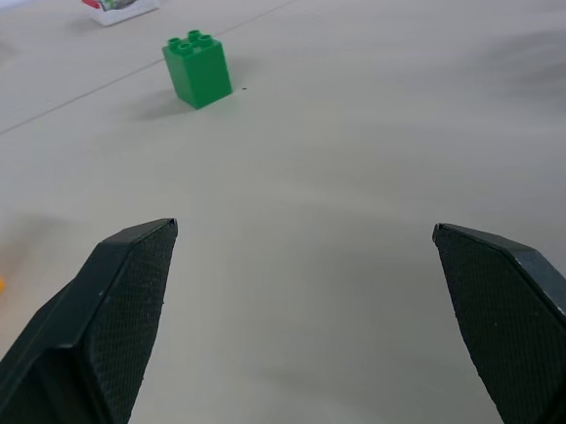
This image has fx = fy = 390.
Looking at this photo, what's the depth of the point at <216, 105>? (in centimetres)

Approximately 28.1 centimetres.

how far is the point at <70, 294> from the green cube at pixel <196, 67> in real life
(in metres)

Around 0.237 metres.

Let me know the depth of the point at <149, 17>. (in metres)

Looks like 0.477 metres.

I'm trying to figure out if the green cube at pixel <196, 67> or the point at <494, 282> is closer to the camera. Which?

The point at <494, 282> is closer.

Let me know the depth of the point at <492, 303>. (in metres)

Around 0.076 metres.

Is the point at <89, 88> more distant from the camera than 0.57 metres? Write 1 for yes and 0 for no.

0

